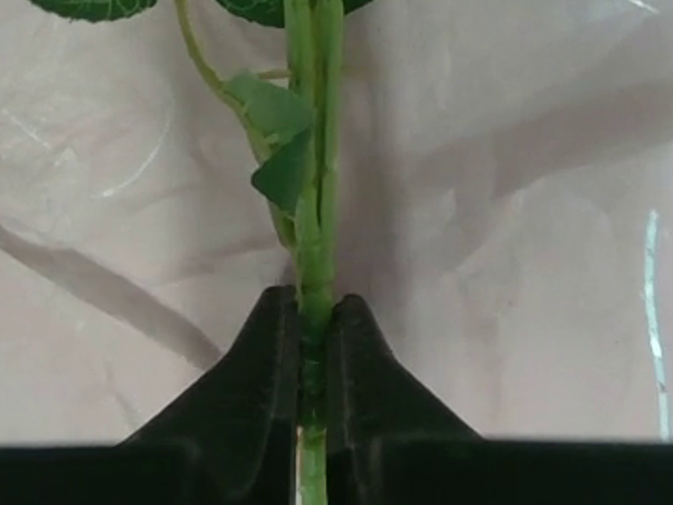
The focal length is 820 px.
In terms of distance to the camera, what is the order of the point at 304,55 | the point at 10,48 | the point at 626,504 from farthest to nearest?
the point at 10,48, the point at 304,55, the point at 626,504

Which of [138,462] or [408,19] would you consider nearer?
[138,462]

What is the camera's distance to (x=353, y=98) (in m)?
0.137

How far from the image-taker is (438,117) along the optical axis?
137 mm

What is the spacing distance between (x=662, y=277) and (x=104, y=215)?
100 millimetres

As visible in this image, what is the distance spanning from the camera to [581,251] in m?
0.142

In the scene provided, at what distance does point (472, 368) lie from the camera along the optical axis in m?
0.154

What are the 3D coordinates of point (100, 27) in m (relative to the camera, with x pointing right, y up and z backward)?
(-0.040, 0.038, -0.136)

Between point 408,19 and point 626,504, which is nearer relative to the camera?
point 626,504

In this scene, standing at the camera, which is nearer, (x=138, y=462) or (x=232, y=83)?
(x=138, y=462)

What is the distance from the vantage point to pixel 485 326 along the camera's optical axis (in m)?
0.150

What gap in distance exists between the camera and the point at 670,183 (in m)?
0.135

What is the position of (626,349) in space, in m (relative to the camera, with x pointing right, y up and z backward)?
(0.052, -0.017, -0.148)

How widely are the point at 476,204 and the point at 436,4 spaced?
3.4cm

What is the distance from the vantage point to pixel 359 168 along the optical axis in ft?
0.464

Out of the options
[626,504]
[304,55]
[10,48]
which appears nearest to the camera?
[626,504]

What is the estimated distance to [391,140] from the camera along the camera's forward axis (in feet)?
0.456

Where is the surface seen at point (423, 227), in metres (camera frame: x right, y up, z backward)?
(0.015, 0.005, -0.144)

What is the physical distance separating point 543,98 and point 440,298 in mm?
40

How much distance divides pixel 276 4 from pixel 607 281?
7.4 centimetres

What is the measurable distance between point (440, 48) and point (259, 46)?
0.030 metres

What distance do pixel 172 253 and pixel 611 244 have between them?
0.079 meters

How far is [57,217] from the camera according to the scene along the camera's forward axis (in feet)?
0.495
